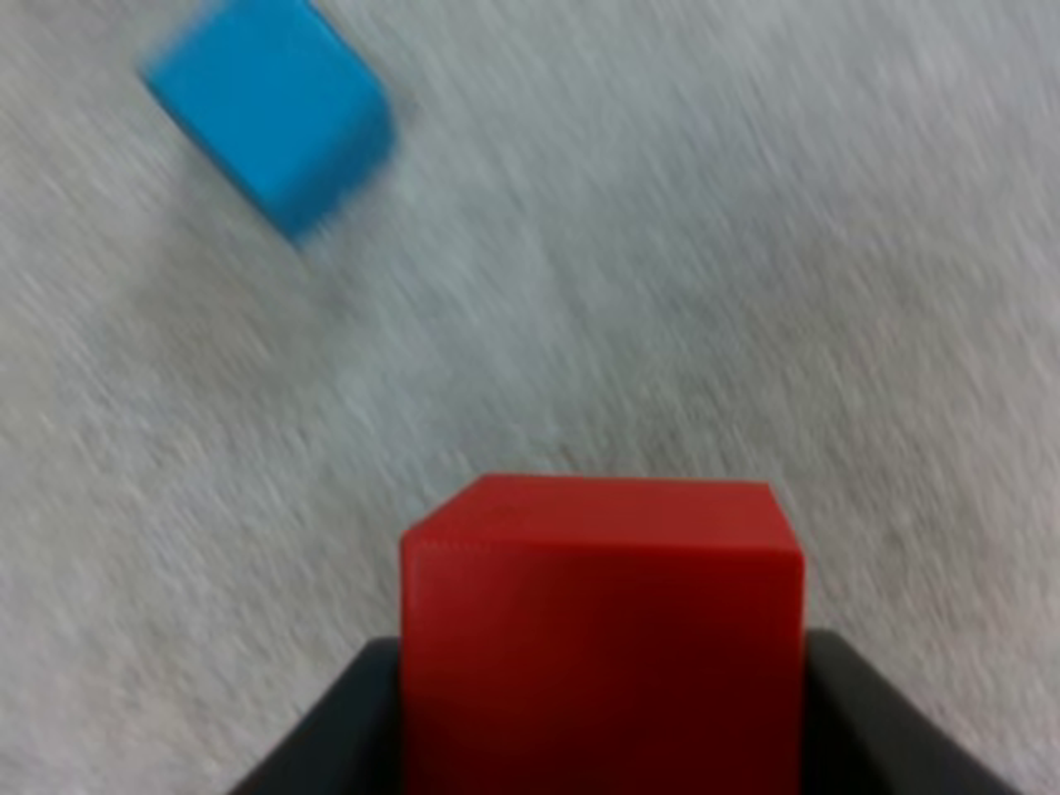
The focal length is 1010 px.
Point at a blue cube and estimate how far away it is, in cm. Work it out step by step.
Pixel: (262, 83)
Edge pixels: (215, 161), (344, 42)
Size in the image = sqrt((344 - 215)**2 + (161 - 42)**2) = 176 px
True size ~ 3.8 cm
Depth = focal length * true size / size in the image = 1010 * 3.8 / 176 = 21.8 cm
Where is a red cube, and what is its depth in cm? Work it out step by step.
Pixel: (602, 630)
Edge pixels: (403, 636), (802, 636)
Size in the image = 802 - 403 = 399 px
True size ~ 3.8 cm
Depth = focal length * true size / size in the image = 1010 * 3.8 / 399 = 9.6 cm
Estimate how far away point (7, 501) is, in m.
0.237
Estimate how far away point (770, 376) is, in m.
0.249
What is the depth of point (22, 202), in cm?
24.0
